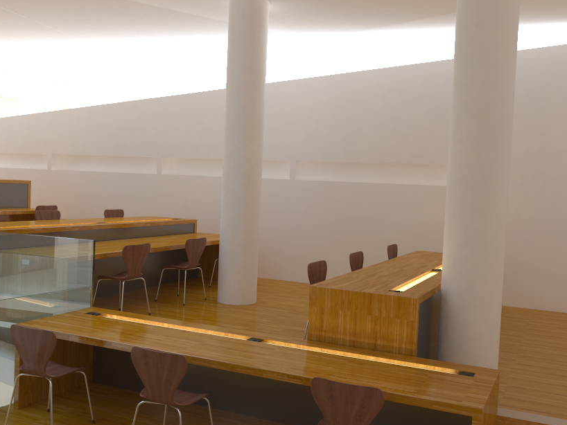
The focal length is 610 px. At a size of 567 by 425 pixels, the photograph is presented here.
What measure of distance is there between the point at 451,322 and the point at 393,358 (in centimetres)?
65

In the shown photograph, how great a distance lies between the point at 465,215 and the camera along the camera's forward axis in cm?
420

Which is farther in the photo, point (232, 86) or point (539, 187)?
point (539, 187)

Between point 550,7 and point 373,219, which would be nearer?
point 550,7

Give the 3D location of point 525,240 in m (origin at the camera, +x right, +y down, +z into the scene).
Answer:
(2.80, 0.33, 7.04)

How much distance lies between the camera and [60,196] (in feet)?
33.1

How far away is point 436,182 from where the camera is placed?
769 cm

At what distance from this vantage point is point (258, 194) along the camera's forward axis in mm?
6633

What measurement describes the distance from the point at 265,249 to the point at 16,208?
3.77m

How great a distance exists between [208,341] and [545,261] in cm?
452

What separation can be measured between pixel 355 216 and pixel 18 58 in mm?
6557

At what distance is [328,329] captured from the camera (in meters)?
4.19

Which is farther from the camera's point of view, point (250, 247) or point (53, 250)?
point (250, 247)

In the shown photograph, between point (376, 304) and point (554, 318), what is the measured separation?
3444 millimetres

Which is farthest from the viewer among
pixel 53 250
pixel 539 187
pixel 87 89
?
pixel 87 89

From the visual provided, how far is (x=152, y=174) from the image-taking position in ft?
30.5

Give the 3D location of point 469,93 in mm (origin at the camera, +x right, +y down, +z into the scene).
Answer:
(1275, -819, 4175)

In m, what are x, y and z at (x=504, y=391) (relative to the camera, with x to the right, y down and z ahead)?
(1.46, 1.18, 4.01)

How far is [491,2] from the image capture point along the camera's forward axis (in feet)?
13.5

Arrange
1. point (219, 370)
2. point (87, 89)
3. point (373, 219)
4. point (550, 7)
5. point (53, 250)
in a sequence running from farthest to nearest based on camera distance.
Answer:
point (87, 89)
point (373, 219)
point (550, 7)
point (53, 250)
point (219, 370)

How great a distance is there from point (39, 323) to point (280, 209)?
14.5ft

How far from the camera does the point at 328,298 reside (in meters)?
4.19

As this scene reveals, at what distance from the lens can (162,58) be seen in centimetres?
933
